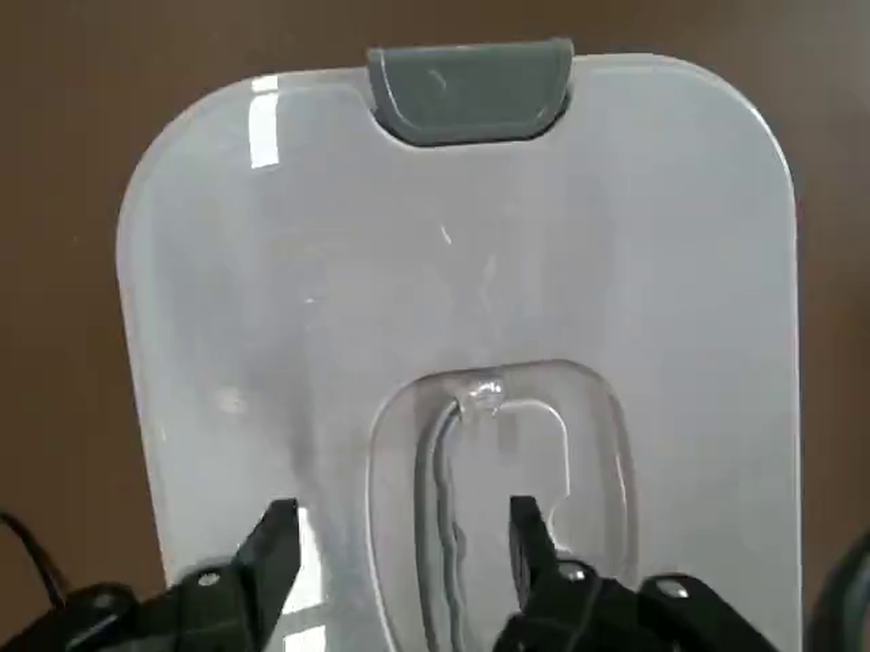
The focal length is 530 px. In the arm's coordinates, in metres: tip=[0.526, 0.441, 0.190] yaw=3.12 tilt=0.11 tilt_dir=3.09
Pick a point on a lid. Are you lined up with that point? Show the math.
Lid: at (394, 333)
Going straight down, the gripper lands at: (403, 474)
Gap right in the picture ≈ -0.002 m
Gap up in the picture ≈ 0.050 m
Picture right, in the arm's axes = (cos(yaw), sin(yaw)) = (cos(3.12), sin(3.12)) = (-1.000, 0.022)
Picture up, in the arm's axes = (-sin(yaw), cos(yaw)) = (-0.022, -1.000)
Move = gap right · picture right + gap up · picture up = -0.002 · (-1.000, 0.022) + 0.050 · (-0.022, -1.000) = (0.001, -0.050) m
New position = tip + move = (0.526, 0.441) + (0.001, -0.050) = (0.527, 0.391) m
Distance to move = √(0.001² + (-0.050)²) = 0.050 m
Lined up (within 0.02 m)? 0.050 ≥ 0.02, so no
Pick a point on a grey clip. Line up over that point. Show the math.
Grey clip: at (460, 94)
Going straight down, the gripper lands at: (403, 474)
Gap right in the picture ≈ 0.020 m
Gap up in the picture ≈ 0.126 m
Picture right, in the arm's axes = (cos(yaw), sin(yaw)) = (cos(3.12), sin(3.12)) = (-1.000, 0.022)
Picture up, in the arm's axes = (-sin(yaw), cos(yaw)) = (-0.022, -1.000)
Move = gap right · picture right + gap up · picture up = 0.020 · (-1.000, 0.022) + 0.126 · (-0.022, -1.000) = (-0.023, -0.126) m
New position = tip + move = (0.526, 0.441) + (-0.023, -0.126) = (0.503, 0.315) m
Distance to move = √((-0.023)² + (-0.126)²) = 0.128 m
Lined up already (within 0.02 m)? 0.128 ≥ 0.02, so no
